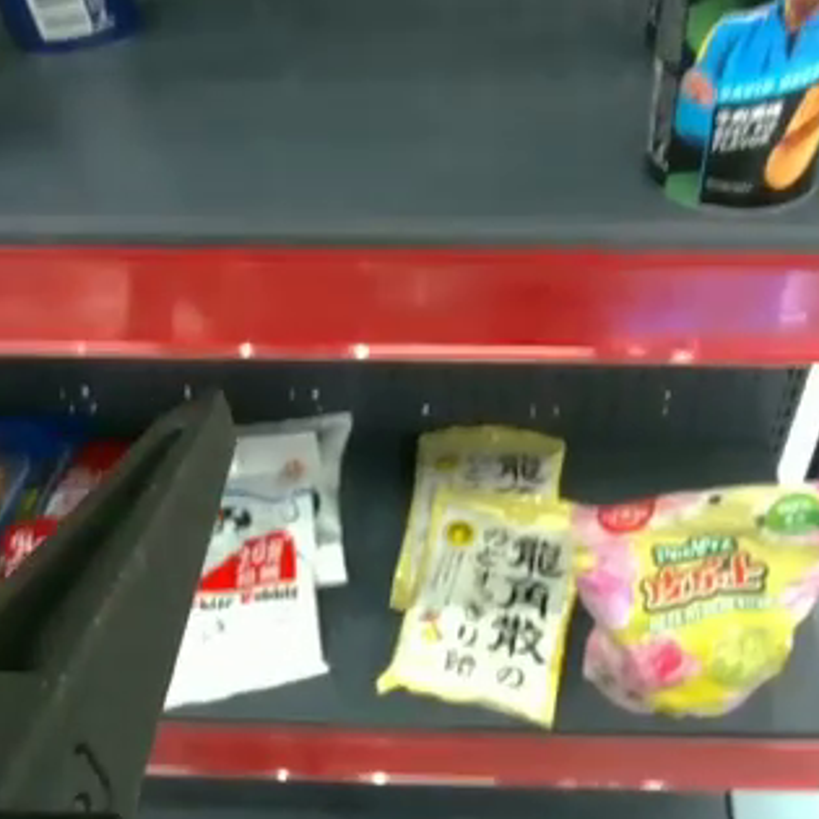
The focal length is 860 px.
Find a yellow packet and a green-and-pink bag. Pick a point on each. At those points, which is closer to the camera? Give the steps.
Yellow packet: at (492, 596), depth ≈ 68.3 cm
Green-and-pink bag: at (718, 596), depth ≈ 57.2 cm
Compare the depths: 57.2 < 68.3
Answer: green-and-pink bag
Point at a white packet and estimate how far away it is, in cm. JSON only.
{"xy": [261, 596], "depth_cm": 67.4}
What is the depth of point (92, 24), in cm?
42.5
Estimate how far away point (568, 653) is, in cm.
67.0
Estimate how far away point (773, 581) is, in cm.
56.6
